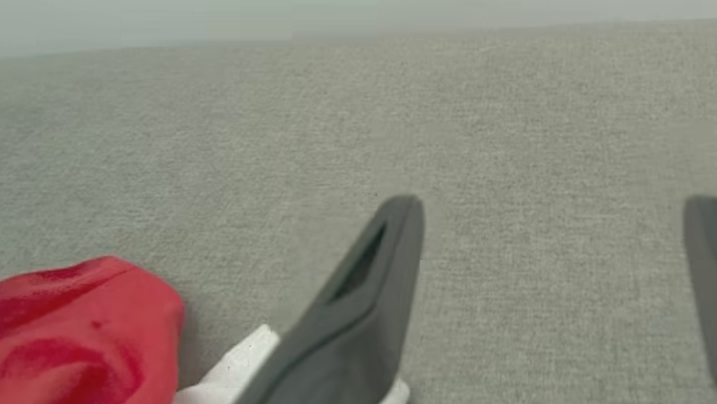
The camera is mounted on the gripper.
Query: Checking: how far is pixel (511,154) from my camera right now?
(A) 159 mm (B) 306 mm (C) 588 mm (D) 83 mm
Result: B
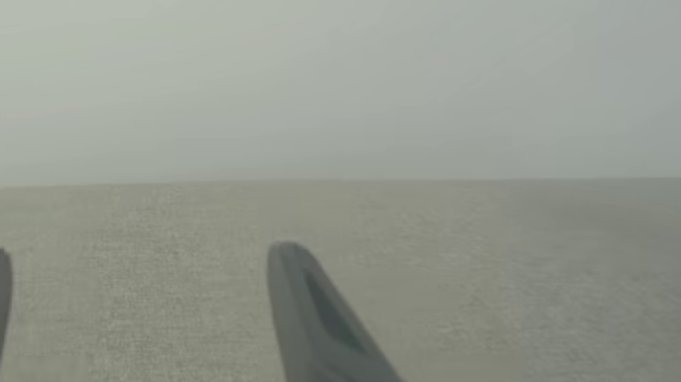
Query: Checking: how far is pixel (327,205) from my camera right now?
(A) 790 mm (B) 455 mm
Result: B
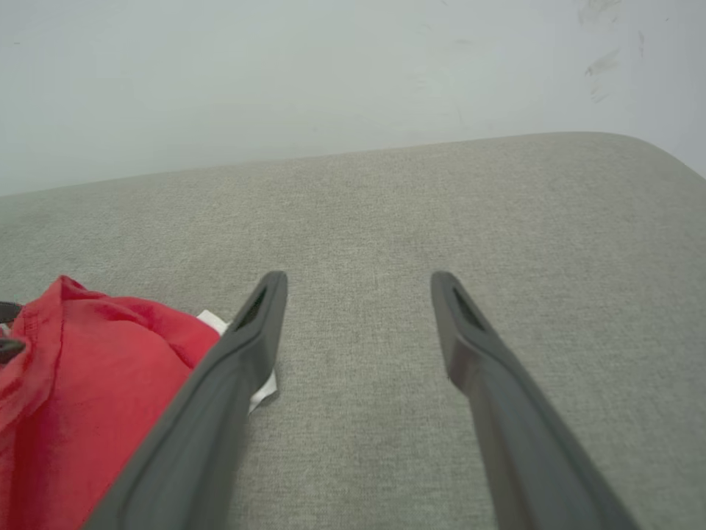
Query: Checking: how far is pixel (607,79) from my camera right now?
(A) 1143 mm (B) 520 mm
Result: B
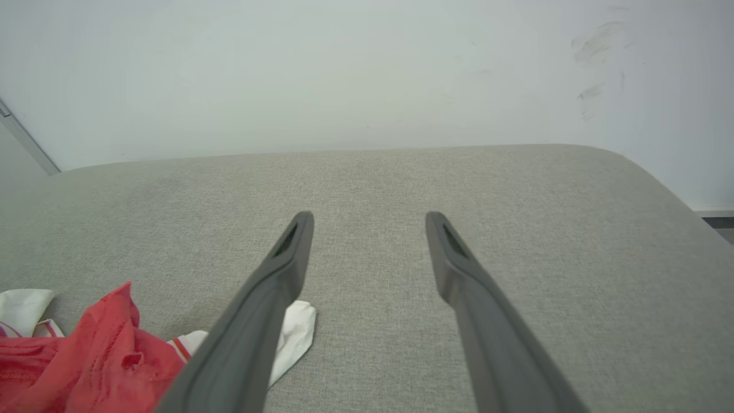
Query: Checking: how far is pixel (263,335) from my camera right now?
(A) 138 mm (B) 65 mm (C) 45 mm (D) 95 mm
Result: B
